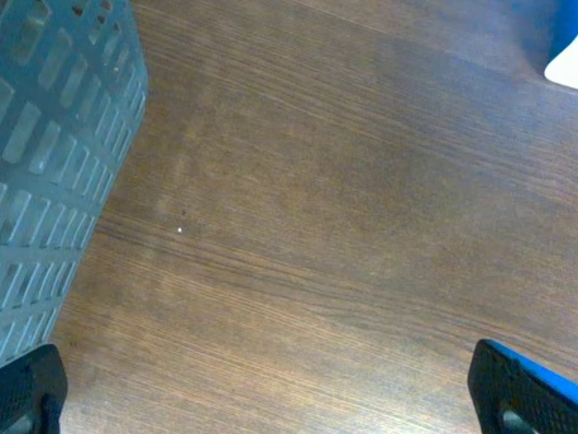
Work out how far point [67, 149] is from the camera's viewpoint. -> 22.6 cm.
I'd like to know the distance between point [491, 354] and point [407, 308]. -> 29.1 cm.
From the camera, how far is point [237, 167]? -> 37.4 cm.
